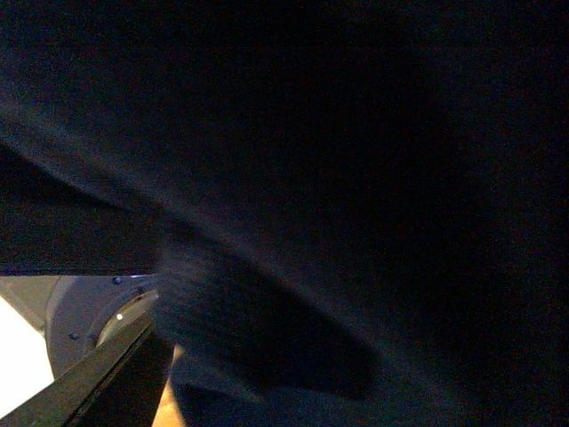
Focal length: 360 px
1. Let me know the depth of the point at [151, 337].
84 millimeters
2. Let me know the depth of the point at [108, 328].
418 millimeters
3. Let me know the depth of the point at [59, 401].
62 millimeters
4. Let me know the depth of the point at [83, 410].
62 millimeters
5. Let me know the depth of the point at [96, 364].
71 millimeters
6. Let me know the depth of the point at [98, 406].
65 millimeters
